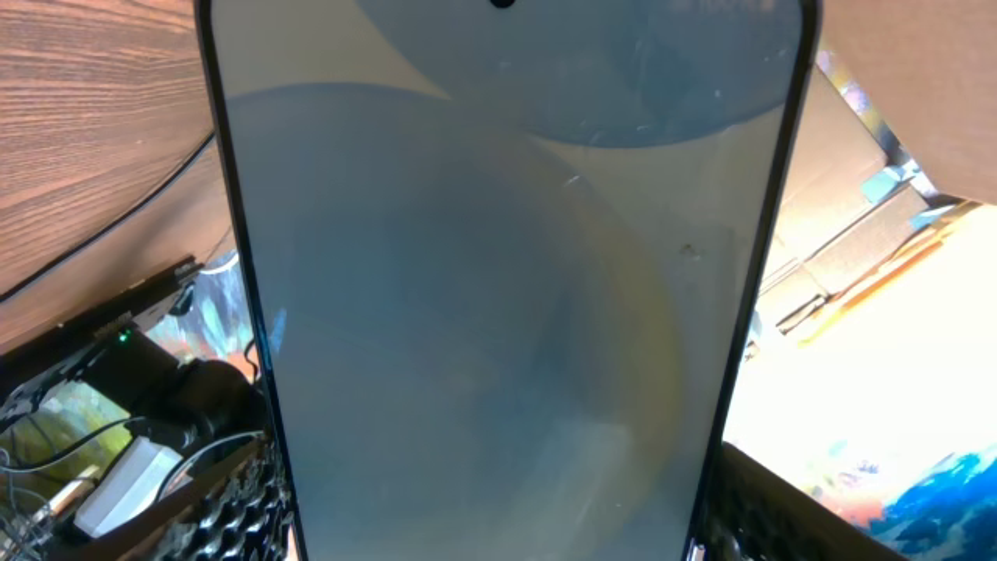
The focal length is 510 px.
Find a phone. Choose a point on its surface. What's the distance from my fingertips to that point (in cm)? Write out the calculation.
Where the fingertips would meet: pixel (494, 460), depth ≈ 9.5 cm
Phone: pixel (503, 158), depth ≈ 6.7 cm
Ahead = object depth − fingertip depth = 6.7 − 9.5 = -2.8 cm
Right of the fingertips ≈ 0.1 cm
Down from the fingertips ≈ -5.0 cm
Total distance = √(ahead² + right² + down²) = √((-2.8)² + 0.1² + (-5.0)²) = 5.7 cm
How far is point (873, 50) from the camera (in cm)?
65.3
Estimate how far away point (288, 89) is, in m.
0.065
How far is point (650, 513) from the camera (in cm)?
8.5
